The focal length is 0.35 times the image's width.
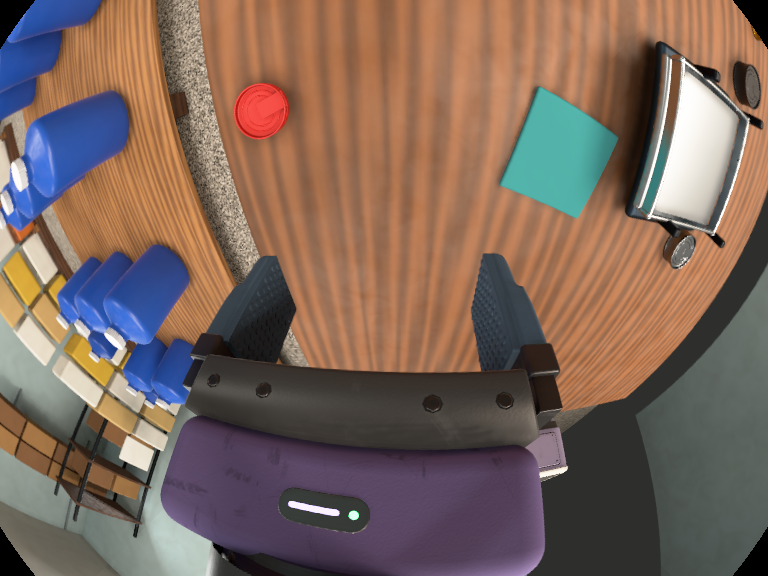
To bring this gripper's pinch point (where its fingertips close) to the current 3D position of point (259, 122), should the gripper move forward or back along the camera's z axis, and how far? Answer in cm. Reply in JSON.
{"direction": "forward", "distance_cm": 3.7}

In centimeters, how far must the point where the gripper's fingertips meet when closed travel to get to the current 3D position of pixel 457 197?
13.0

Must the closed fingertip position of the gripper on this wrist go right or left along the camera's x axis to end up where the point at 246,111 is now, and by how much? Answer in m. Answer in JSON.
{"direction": "left", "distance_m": 0.103}

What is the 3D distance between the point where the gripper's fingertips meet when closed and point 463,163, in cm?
13.4

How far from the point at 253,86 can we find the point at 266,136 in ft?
0.140

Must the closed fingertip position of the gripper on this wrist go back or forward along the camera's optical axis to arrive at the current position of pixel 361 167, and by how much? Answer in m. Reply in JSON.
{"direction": "forward", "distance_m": 0.074}

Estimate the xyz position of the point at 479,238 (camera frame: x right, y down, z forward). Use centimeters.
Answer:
(8.9, -4.6, 24.1)

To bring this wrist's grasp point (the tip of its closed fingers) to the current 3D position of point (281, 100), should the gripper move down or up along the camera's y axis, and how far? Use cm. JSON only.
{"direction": "up", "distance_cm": 13.4}

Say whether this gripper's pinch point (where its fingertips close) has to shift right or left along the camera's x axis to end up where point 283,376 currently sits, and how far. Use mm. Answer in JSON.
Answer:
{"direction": "left", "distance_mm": 24}

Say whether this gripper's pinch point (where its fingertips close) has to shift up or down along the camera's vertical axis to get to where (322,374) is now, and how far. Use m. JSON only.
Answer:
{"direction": "down", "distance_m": 0.024}

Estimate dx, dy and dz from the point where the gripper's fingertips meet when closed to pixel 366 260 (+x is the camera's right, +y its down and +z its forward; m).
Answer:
(-0.015, -0.025, 0.138)

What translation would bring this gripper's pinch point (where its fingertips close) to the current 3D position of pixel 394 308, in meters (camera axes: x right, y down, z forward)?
(0.015, 0.025, 0.182)

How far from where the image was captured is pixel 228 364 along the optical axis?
0.069 meters

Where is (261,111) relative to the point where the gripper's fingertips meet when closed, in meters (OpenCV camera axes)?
(-0.089, -0.131, 0.029)

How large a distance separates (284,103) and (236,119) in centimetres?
4.4

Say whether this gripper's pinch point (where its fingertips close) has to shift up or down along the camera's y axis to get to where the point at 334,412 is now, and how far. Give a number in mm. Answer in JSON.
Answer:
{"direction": "down", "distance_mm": 31}

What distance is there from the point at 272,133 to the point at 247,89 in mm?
43

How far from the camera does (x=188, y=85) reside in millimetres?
695

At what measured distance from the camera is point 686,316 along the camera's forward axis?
0.932 feet

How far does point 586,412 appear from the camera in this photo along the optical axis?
8.538ft
